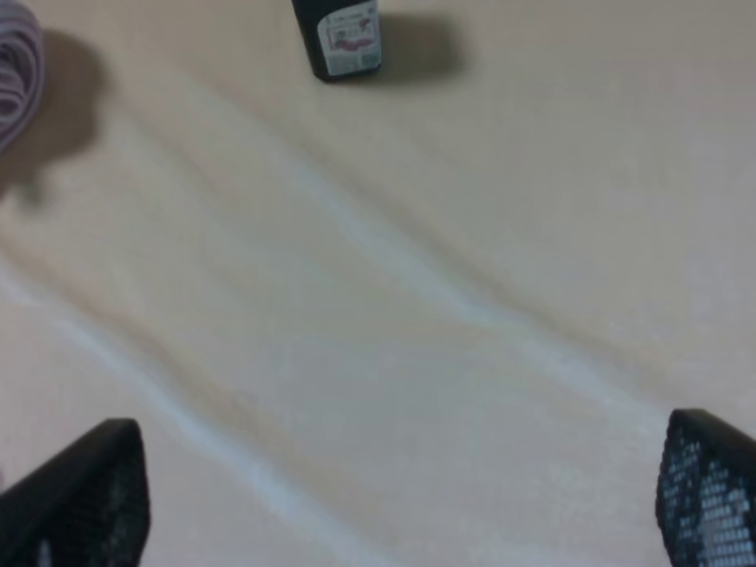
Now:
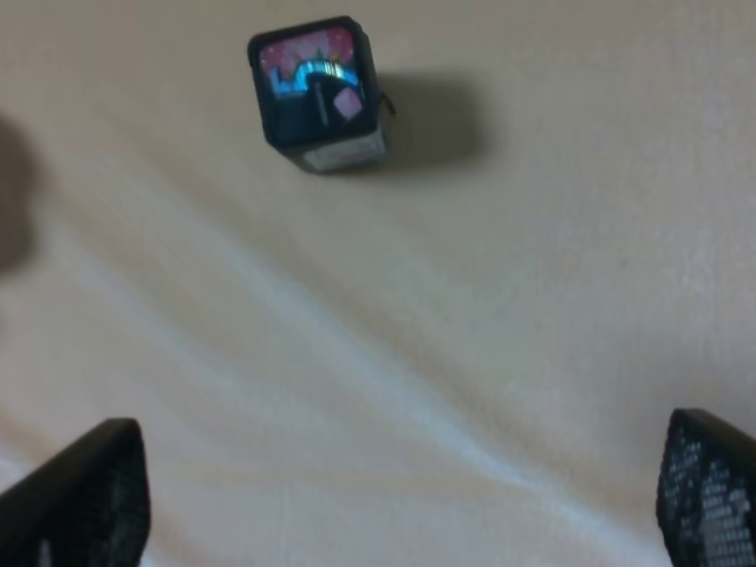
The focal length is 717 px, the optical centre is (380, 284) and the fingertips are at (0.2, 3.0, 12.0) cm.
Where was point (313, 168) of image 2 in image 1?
[323, 62]
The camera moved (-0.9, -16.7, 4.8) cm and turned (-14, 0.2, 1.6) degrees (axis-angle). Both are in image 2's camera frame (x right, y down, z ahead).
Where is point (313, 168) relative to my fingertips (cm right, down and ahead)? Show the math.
Same point in image 1: (323, 62)
Lens distortion: small
Without the rotation = (323, 62) rotated by (14, -0.2, -1.6) degrees = (304, -148)
Shift in y = -148 - 168 = -316 px
Pixels from centre = -148 - 284 = -432 px
Depth = (focal length · move down - pixels from centre · move ahead) / shift = (717 · (-16.7) - (-432) · 4.8) / (-316) = (-11973.9 - (-2073.6)) / (-316) = -9900.3 / (-316) = 31.3 cm
Right of the camera = (x - centre x) · depth / focal length = (313 - 380) · 31.3 / 717 = -2.9 cm
Down from the camera = (y - centre y) · depth / focal length = (168 - 284) · 31.3 / 717 = -5.1 cm
From the fingertips = (right, down, depth) - fingertips = (-2.9, -5.1, 31.3) - (0.2, 3.0, 12.0) = (-3.1, -8.1, 19.3) cm
Between the fingers? no
